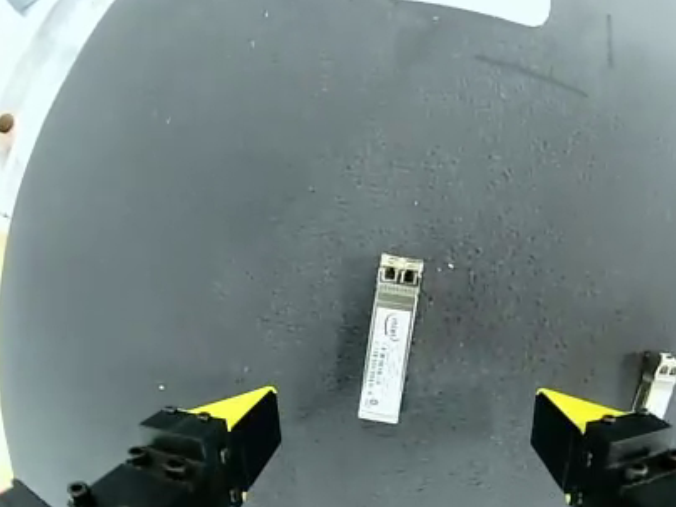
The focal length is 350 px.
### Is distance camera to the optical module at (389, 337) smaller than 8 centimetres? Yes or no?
no

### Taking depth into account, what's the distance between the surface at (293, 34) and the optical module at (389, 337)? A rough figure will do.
14 centimetres

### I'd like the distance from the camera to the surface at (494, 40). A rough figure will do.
13 centimetres

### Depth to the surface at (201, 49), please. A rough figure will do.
16 centimetres

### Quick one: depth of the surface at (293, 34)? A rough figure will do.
15 centimetres

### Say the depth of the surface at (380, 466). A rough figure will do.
12 centimetres

